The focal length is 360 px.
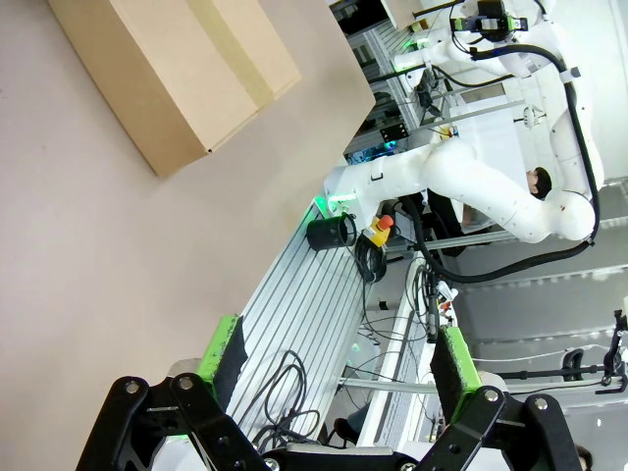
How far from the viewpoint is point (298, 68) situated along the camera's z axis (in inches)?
27.57

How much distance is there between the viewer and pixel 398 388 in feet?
2.54

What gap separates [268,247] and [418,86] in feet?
5.44

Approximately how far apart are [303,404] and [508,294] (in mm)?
2070

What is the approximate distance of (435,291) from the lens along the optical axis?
1.09 m

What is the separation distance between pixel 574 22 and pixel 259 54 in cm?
324.4

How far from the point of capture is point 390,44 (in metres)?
1.63

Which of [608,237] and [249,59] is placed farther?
[608,237]

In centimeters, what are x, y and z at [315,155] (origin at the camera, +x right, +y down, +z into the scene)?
(0.0, -17.1, 70.0)

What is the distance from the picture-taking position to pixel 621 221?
2.11m

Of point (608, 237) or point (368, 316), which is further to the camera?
point (608, 237)

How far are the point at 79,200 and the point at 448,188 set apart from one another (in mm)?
713

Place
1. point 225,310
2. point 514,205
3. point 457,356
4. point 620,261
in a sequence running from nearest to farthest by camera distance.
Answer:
point 457,356
point 225,310
point 514,205
point 620,261

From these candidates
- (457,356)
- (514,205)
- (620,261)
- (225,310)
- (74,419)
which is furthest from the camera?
(620,261)

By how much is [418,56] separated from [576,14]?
202.1cm

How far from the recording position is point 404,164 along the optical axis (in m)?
0.83

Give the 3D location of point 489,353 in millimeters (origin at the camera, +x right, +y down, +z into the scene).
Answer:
(1102, 717, 2002)

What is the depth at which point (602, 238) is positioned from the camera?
6.907 feet

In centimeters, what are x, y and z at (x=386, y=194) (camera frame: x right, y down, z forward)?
(17.8, -11.6, 88.2)

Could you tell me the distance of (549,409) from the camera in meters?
0.08

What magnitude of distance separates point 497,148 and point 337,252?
1.28 meters

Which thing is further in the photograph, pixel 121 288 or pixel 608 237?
pixel 608 237

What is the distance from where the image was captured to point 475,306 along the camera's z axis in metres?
2.35
